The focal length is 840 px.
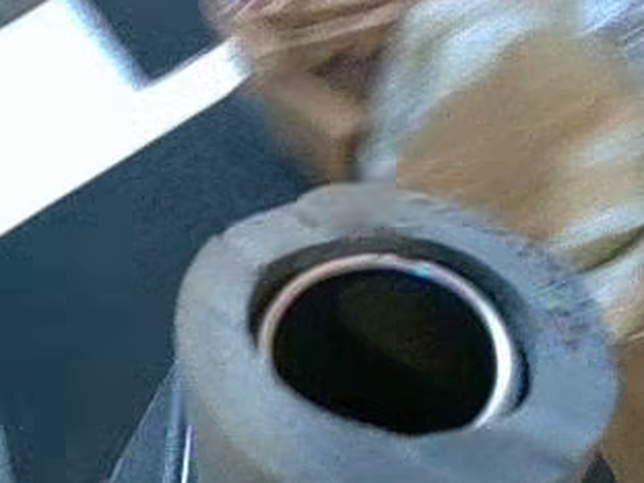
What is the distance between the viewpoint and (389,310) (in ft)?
0.222

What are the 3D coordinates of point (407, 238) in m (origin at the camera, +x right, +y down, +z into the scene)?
(0.007, 0.000, 0.065)

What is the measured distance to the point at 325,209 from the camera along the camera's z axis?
67 mm

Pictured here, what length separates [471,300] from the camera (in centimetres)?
6.4

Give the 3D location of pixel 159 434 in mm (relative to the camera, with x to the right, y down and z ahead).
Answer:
(-15, 17, 76)

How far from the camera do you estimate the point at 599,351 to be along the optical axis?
0.062 m

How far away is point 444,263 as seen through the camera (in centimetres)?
6.5

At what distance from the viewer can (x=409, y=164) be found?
69.4 cm

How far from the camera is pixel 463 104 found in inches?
27.27

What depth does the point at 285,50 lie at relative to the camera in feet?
3.782

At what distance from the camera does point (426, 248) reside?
6.5 cm
